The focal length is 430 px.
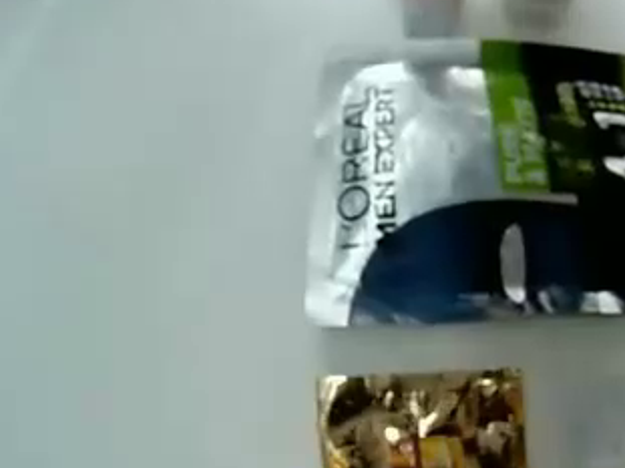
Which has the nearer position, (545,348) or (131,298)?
(545,348)

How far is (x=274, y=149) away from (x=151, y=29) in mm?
131

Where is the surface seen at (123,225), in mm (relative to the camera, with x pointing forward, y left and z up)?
(166, 79, 6)

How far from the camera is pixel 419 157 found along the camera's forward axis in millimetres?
141

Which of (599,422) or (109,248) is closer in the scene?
(599,422)

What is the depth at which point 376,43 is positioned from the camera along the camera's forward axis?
168 millimetres

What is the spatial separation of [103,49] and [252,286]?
0.190m

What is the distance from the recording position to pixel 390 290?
0.422 ft

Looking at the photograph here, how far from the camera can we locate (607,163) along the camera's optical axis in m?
0.126

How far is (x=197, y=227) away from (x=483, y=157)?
0.342 ft

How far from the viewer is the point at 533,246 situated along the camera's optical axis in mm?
122

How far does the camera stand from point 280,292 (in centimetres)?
13.9

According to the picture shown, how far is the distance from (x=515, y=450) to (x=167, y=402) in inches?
4.57

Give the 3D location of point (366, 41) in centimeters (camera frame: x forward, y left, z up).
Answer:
(17.0, -1.9, 8.4)

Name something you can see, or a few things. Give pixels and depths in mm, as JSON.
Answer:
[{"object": "gold sachet", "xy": [425, 464], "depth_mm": 105}, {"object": "white tabletop", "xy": [87, 215], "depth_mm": 174}]

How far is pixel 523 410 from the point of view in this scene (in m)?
0.106

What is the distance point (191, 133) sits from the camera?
0.174 meters
